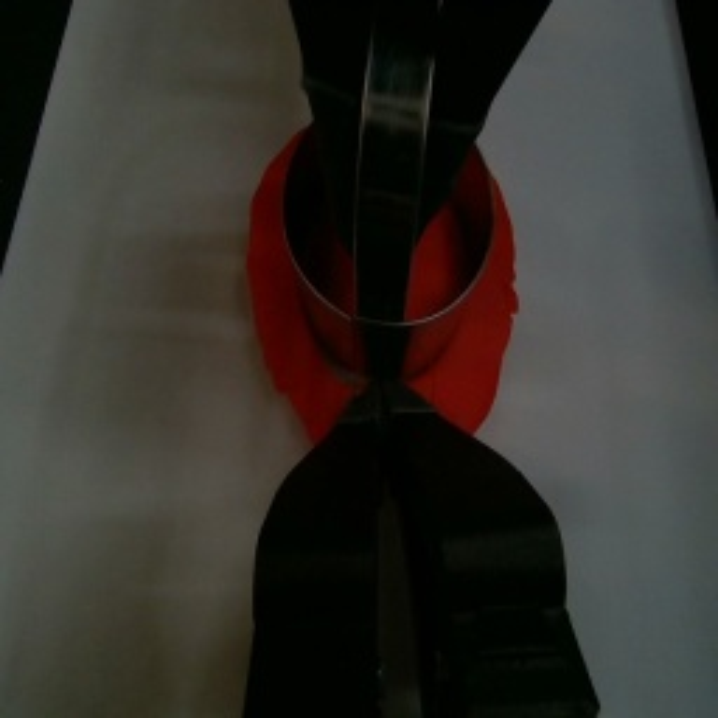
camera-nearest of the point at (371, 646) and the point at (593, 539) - The point at (371, 646).
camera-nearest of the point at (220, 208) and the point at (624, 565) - The point at (624, 565).
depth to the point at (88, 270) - 6.6 inches.
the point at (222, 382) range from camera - 6.3 inches.
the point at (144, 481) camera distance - 5.9 inches.
